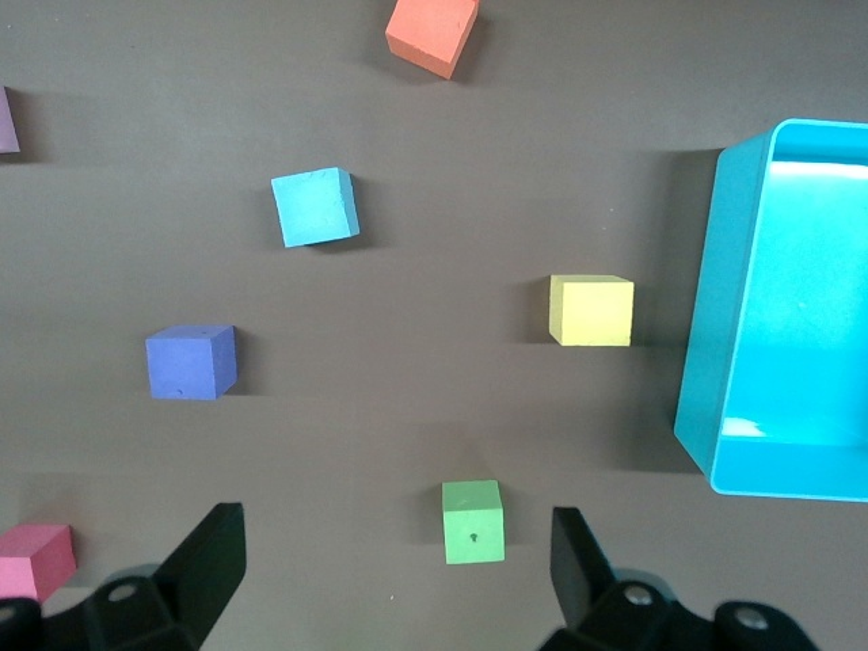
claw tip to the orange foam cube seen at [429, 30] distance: 411 millimetres
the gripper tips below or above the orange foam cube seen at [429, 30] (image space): below
